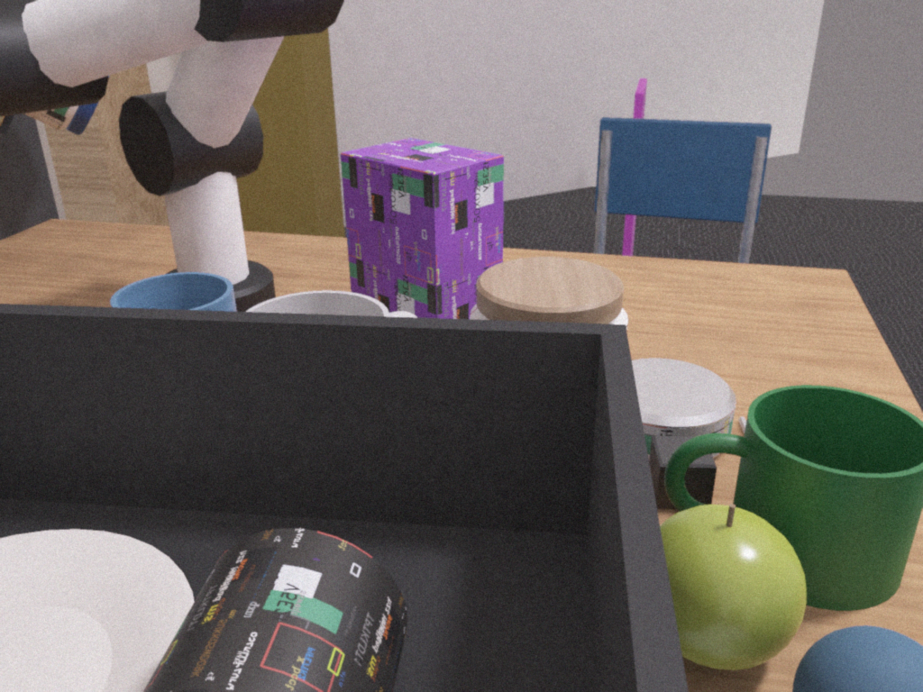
The picture puts the box near (x=422, y=224) at a depth of fifty centimetres.
The picture puts the mug near (x=819, y=503) at a depth of thirty-six centimetres.
The picture puts the surface at (x=402, y=137) at a depth of four hundred six centimetres.
The picture puts the surface at (x=369, y=305) at a depth of forty-eight centimetres.
The picture puts the surface at (x=868, y=317) at a depth of sixty-eight centimetres.
